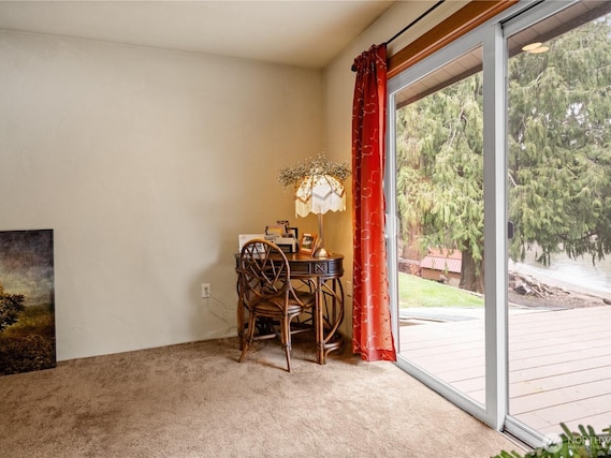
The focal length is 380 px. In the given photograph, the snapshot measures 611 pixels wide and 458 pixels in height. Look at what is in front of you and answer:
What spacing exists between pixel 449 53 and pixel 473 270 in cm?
124

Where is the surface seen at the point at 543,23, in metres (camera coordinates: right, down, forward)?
(1.05, -0.91, 1.71)

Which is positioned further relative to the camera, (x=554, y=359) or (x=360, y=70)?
(x=360, y=70)

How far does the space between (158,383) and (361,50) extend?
9.27 feet

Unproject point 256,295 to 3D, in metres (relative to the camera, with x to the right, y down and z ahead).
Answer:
(-0.37, 0.49, 2.82)

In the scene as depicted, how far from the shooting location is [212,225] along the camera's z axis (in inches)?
132

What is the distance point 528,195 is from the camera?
1.82m

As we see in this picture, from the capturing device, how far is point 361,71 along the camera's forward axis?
277cm

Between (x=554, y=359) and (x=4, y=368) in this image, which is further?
(x=4, y=368)

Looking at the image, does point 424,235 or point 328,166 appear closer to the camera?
point 424,235

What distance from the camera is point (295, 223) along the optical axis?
3.66 metres

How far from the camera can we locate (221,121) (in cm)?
337

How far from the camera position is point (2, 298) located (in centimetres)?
270

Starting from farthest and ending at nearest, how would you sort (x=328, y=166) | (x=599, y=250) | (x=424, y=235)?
1. (x=328, y=166)
2. (x=424, y=235)
3. (x=599, y=250)

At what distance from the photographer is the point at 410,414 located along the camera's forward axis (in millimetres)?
2073

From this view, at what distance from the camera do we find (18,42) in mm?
2783

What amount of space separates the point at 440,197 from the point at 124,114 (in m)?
2.52

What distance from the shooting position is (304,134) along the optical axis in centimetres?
365

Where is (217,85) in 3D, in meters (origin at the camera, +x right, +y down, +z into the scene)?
(-0.78, -1.27, 3.35)

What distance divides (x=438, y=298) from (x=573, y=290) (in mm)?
866

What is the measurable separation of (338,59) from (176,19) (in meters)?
1.39

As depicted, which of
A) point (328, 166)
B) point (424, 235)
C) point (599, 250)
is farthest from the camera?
point (328, 166)

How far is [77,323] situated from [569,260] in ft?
10.6
